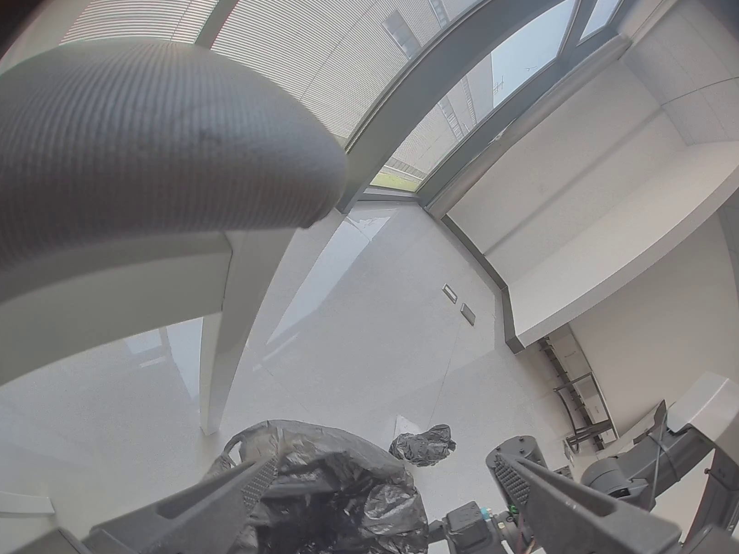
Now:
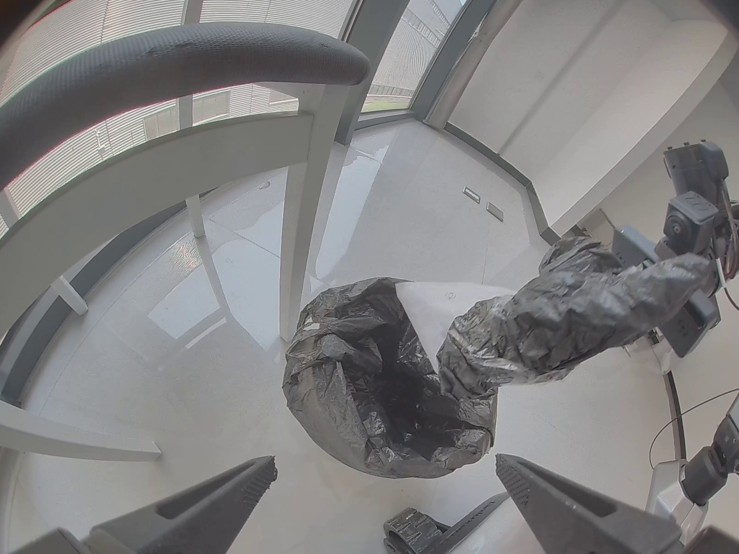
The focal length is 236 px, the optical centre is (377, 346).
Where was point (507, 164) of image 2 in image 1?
[490, 266]
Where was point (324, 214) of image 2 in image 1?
[293, 284]
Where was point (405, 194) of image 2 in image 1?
[385, 280]
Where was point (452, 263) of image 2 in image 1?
[413, 366]
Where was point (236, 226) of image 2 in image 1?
hidden
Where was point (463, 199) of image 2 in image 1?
[440, 296]
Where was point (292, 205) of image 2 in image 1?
[207, 336]
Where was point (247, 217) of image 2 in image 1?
hidden
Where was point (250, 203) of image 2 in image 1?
hidden
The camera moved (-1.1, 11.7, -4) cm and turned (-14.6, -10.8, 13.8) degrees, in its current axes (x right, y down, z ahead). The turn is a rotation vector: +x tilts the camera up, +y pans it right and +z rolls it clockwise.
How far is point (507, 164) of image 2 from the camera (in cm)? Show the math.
Match in image 1: (490, 266)
Lens distortion: too large to triangulate
Depth ~ 185.0 cm
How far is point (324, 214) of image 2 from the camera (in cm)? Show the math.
Match in image 1: (293, 284)
Lens distortion: too large to triangulate
Depth ~ 66.3 cm
